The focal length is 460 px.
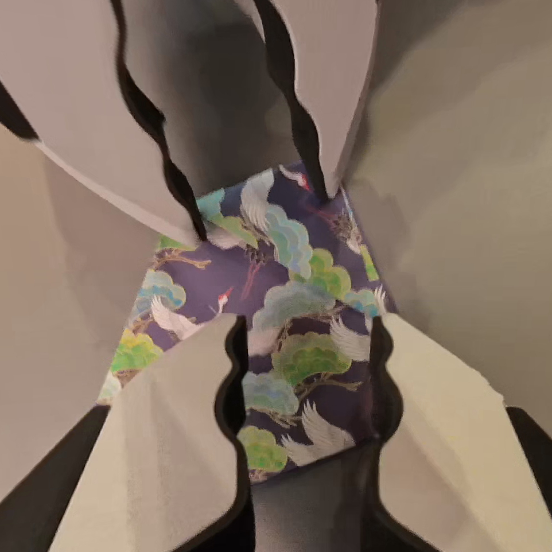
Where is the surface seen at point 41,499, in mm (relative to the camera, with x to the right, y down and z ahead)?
(-37, 36, 71)

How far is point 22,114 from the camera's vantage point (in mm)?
110

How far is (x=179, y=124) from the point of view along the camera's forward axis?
0.580 ft

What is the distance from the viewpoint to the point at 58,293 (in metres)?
0.17

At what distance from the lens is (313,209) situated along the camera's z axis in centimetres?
16.4

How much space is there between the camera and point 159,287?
0.550 ft

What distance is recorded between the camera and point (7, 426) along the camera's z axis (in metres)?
0.17

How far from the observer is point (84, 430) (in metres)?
0.09

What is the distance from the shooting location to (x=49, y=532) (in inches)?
2.57

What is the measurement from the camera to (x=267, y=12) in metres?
0.12
